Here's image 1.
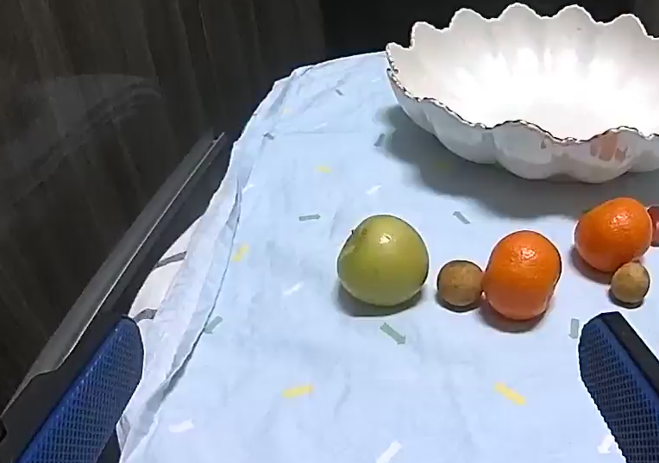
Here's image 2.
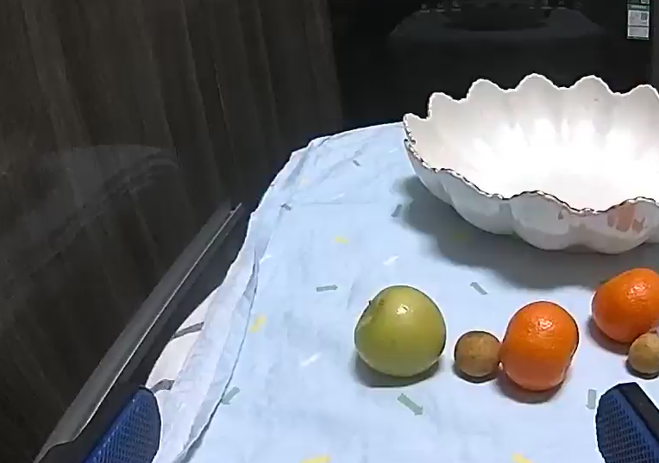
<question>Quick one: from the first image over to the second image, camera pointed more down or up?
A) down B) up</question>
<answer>B</answer>
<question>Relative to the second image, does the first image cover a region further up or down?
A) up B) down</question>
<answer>B</answer>
